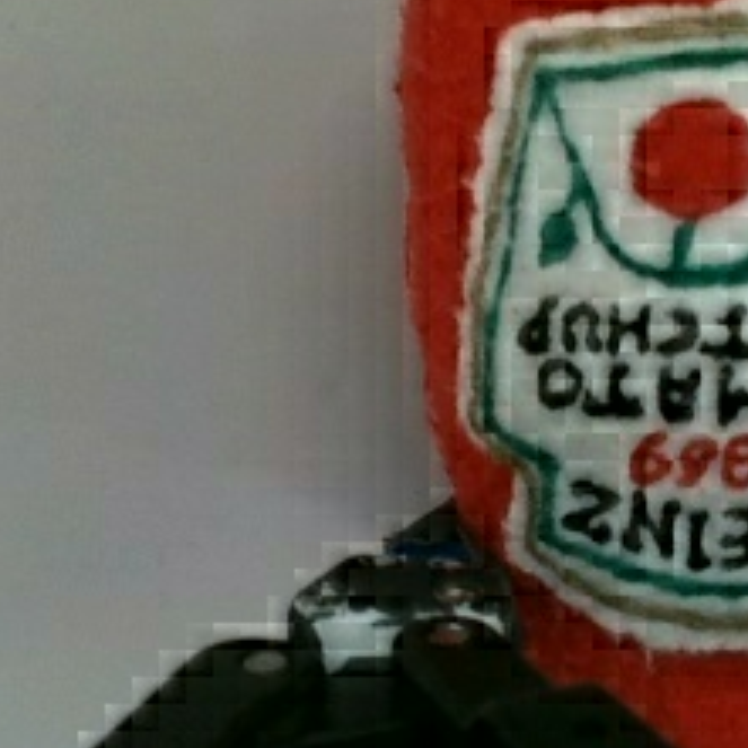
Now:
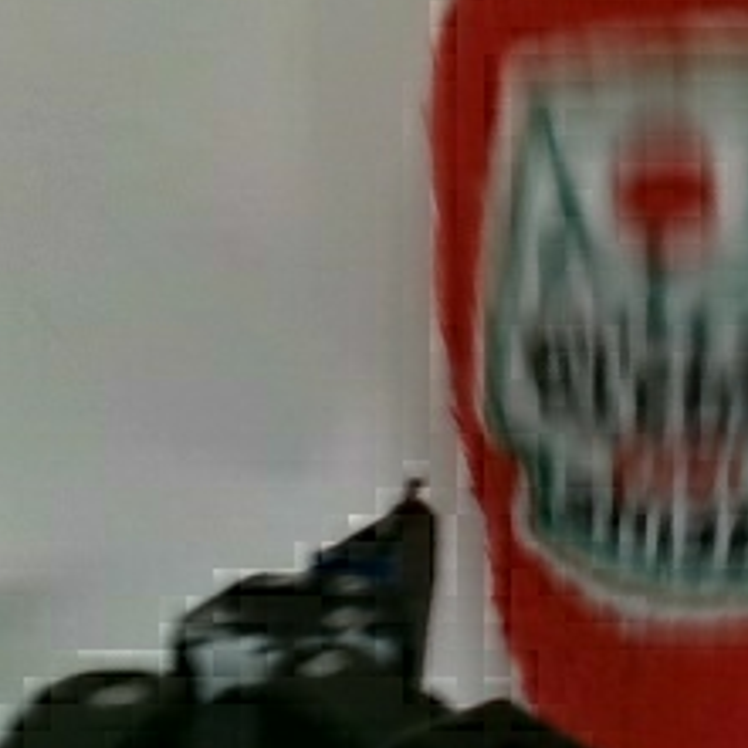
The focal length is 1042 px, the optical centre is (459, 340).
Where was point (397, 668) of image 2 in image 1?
on the gripper
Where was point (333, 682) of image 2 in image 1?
on the gripper
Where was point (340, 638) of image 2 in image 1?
on the gripper
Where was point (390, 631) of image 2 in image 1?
on the gripper
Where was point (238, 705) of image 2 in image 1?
on the gripper
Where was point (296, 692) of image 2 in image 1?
on the gripper
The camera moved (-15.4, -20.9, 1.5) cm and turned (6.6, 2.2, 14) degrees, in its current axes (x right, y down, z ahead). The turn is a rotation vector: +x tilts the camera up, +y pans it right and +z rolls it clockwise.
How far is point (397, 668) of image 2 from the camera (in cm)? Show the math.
Same point in image 1: it moves with the camera, so can't triangulate
Depth by eye ≈ 10.4 cm
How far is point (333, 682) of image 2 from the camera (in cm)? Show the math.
Same point in image 1: it moves with the camera, so can't triangulate
Depth by eye ≈ 9.9 cm
